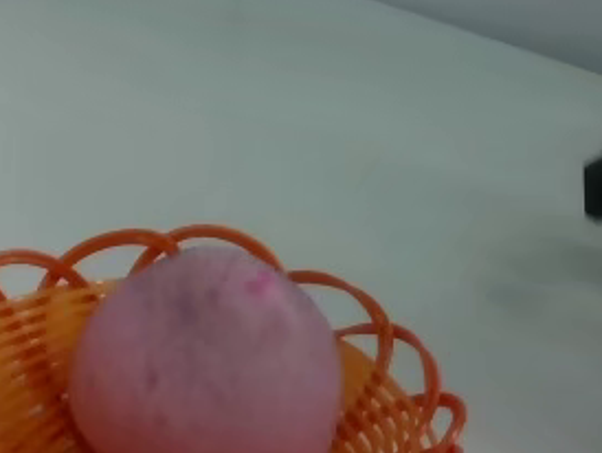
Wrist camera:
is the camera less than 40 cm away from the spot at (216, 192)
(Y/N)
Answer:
N
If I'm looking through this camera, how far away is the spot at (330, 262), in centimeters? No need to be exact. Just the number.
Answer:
48
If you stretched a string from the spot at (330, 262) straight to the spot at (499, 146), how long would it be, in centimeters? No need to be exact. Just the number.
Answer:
20
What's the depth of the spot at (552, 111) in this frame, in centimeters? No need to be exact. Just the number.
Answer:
74
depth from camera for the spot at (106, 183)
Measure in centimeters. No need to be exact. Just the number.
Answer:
49
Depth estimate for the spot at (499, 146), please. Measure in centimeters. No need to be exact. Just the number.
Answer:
66
